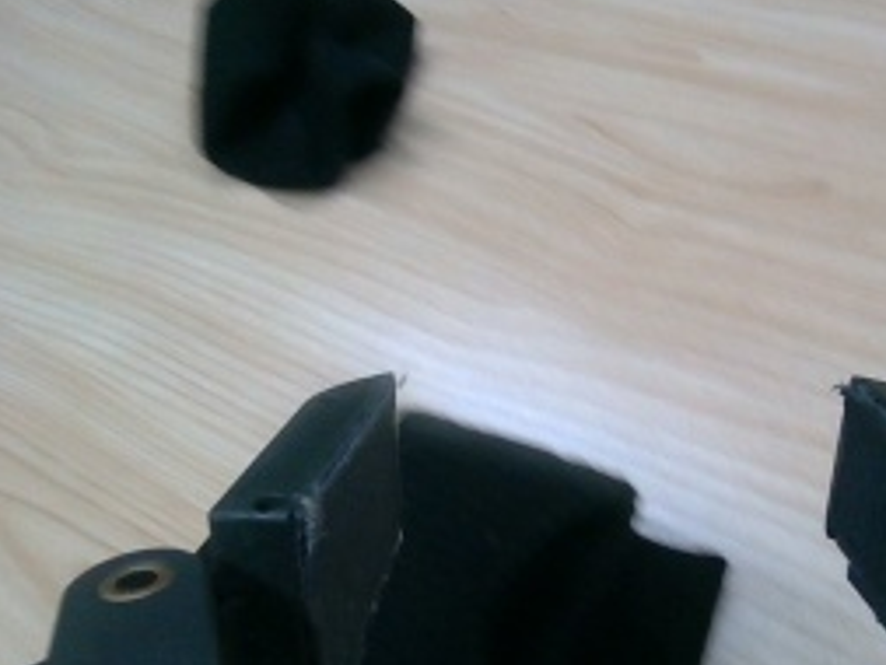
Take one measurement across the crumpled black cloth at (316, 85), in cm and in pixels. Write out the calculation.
True span ≈ 7.7 cm
Edges: (201, 85), (404, 85)
Span in the image = 404 - 201 = 203 px
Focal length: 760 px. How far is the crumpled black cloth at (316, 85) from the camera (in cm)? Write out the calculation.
Depth = focal length * true span / span in the image = 760 * 7.7 / 203 = 28.8 cm
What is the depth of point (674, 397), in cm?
21.2
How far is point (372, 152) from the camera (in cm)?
29.4
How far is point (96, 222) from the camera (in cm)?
28.4
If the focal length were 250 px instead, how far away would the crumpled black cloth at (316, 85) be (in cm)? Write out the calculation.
Depth = focal length * true span / span in the image = 250 * 7.7 / 203 = 9.5 cm
